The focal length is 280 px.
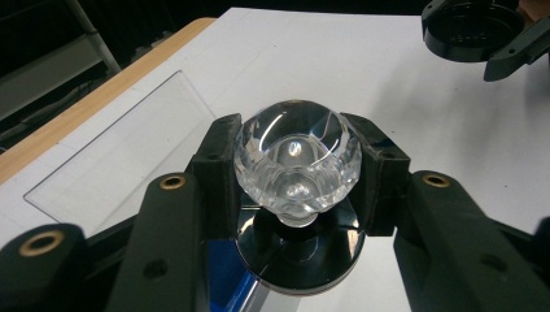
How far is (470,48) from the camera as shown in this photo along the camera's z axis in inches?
6.95

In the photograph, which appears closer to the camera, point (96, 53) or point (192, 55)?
point (192, 55)

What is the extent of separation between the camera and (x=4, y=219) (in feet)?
0.893

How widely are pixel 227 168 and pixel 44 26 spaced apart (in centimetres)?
178.3

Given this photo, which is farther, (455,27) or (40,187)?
(455,27)

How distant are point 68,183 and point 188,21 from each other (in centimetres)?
134.7

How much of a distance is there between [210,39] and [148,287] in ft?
1.620

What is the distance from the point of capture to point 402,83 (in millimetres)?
324

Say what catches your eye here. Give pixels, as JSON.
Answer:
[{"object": "crystal-knobbed stamp", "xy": [296, 156]}]

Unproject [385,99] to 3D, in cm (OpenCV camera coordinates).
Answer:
(12.1, -6.3, 30.9)

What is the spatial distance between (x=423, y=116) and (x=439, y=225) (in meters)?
0.258

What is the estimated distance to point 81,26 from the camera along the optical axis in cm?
145.8

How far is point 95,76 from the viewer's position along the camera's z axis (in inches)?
62.51

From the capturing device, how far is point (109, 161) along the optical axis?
19.3 cm

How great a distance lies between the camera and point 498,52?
0.557ft

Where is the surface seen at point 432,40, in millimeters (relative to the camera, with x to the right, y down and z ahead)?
(107, -78, 190)

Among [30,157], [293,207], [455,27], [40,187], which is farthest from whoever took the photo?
[30,157]

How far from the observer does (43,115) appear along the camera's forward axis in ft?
4.703
